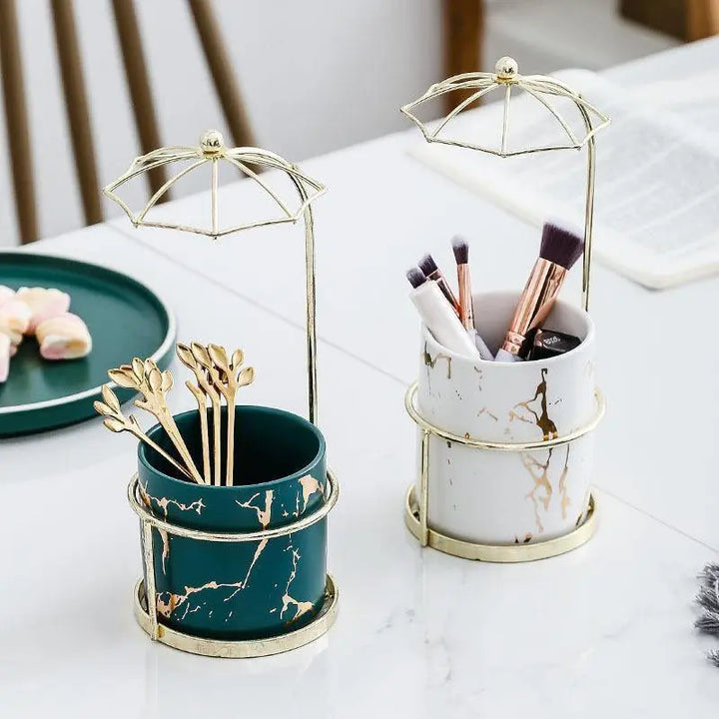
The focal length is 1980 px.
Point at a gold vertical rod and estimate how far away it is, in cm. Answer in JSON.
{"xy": [310, 303], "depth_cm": 91.8}
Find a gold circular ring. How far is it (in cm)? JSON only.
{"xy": [234, 536], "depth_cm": 85.6}
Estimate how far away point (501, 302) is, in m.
0.975
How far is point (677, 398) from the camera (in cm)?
111.6
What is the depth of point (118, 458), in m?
1.053
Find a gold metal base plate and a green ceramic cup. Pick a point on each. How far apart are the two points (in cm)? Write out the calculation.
Gold metal base plate: at (242, 644), depth: about 88.4 cm
Green ceramic cup: at (242, 507), depth: about 85.6 cm
Offset in the image plane: about 6.3 cm
Depth offset = 88.4 - 85.6 = 2.8 cm
Straight-line distance = sqrt(offset in the image plane^2 + depth offset^2) = sqrt(6.3^2 + 2.8^2) = 6.9 cm
